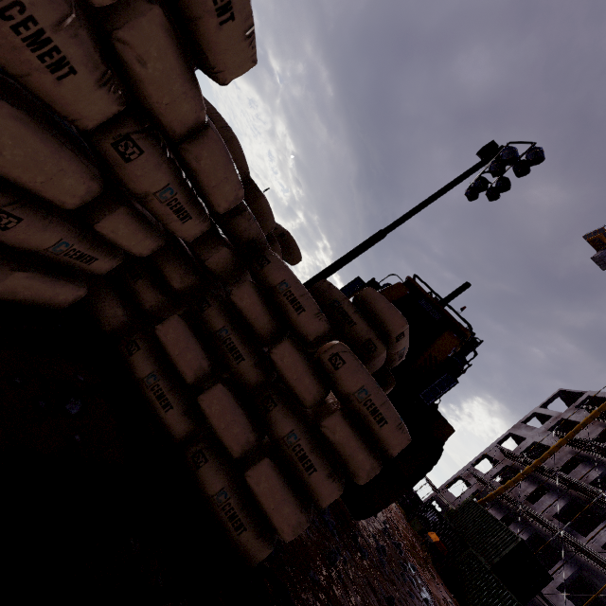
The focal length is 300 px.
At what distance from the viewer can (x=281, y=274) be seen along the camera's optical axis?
166cm

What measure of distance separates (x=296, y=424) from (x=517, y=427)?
45175 mm

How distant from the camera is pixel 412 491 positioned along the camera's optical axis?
1177 inches

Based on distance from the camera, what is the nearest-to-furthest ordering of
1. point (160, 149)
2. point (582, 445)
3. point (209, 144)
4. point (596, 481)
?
point (160, 149)
point (209, 144)
point (596, 481)
point (582, 445)

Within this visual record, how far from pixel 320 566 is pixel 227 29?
3.41 metres

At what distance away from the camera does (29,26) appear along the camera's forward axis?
1.84 feet

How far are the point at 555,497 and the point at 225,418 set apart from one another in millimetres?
35234

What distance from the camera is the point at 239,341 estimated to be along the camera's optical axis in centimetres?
158

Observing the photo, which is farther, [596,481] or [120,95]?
[596,481]

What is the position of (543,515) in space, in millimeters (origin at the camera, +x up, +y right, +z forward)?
(-17002, 19274, 24234)

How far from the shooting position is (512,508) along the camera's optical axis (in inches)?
1048

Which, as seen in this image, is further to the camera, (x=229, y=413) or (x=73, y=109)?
(x=229, y=413)

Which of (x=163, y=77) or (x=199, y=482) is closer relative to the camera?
(x=163, y=77)

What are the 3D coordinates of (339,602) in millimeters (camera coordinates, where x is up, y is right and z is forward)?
(-2380, 290, 2406)

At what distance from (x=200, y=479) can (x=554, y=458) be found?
35408 millimetres

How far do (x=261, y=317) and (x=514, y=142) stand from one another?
12.4 metres

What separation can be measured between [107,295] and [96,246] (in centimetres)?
44

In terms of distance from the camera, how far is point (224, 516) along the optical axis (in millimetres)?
1381

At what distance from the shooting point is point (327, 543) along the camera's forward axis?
3105 millimetres

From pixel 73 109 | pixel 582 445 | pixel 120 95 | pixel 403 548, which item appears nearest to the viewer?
pixel 73 109

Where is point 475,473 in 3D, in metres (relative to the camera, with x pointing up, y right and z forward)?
(-17.35, 17.55, 30.77)

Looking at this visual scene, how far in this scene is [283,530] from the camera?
135 centimetres

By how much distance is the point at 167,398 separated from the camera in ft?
4.87
